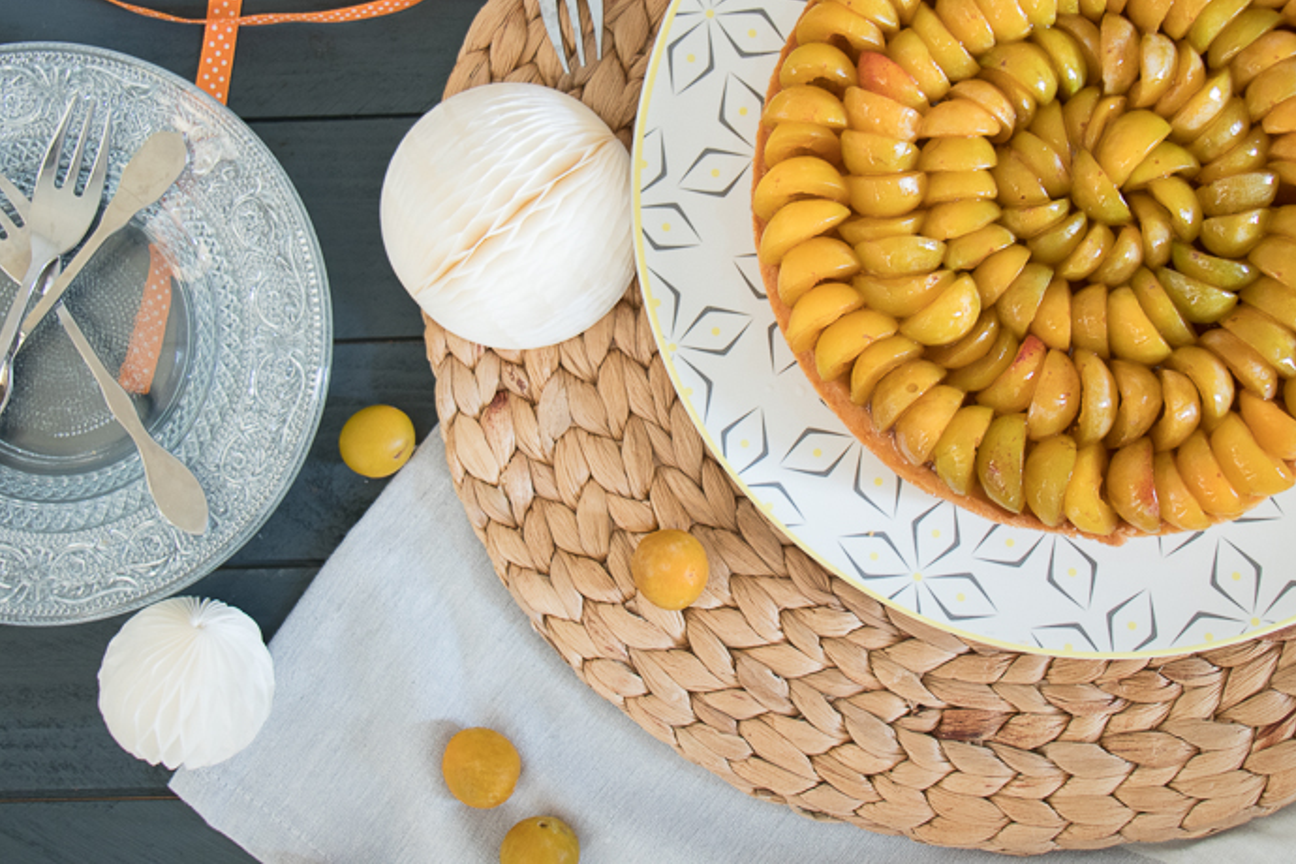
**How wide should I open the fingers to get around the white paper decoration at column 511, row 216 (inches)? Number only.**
3.5

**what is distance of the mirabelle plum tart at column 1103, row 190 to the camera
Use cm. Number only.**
44.4

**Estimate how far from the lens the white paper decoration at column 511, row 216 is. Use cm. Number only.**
48.5

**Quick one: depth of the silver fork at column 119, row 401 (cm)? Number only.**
52.9

